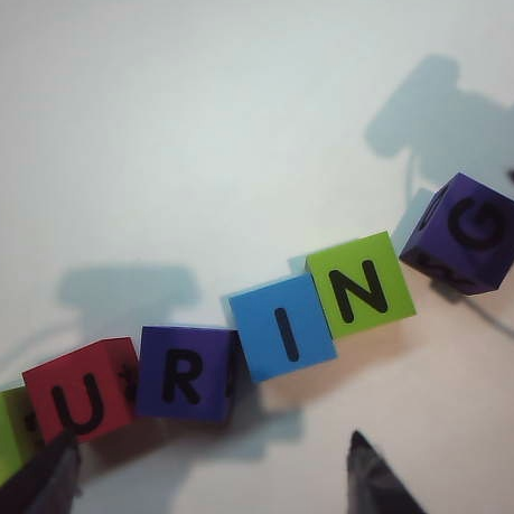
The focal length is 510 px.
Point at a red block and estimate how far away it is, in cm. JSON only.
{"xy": [80, 391], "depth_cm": 26.9}
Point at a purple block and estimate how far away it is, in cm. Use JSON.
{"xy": [466, 242], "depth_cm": 28.5}
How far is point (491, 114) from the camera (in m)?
0.348
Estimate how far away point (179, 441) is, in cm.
33.2
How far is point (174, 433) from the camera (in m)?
0.333
